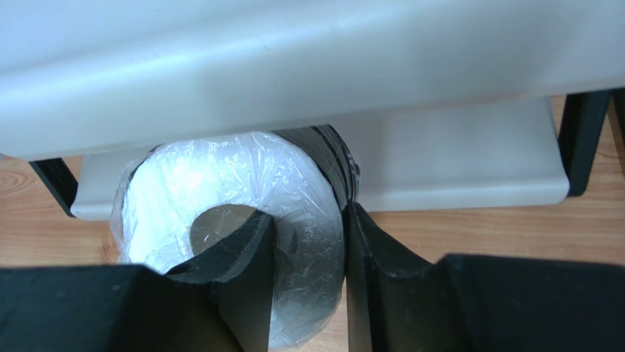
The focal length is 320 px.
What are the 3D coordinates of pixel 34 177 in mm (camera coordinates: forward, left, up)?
(418, 367, -4)

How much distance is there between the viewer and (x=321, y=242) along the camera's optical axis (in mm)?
120

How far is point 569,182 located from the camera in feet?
0.694

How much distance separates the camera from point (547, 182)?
0.212 metres

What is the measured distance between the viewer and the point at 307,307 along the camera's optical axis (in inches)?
4.85

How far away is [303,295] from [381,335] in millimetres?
61

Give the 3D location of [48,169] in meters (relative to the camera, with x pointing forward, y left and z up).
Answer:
(0.333, 0.278, 0.005)

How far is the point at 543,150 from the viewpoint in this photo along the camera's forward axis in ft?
0.712

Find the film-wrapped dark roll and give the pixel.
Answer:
[220, 180]

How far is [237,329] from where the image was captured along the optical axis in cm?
7.3

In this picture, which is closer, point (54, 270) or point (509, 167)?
point (54, 270)

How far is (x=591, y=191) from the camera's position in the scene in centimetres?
22.8

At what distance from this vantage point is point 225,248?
9.1cm

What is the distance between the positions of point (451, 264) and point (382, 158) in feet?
0.725

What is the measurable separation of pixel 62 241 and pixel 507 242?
472 mm

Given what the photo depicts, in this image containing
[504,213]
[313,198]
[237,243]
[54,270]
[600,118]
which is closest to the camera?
[54,270]

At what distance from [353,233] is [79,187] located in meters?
0.365

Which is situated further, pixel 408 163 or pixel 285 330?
pixel 408 163
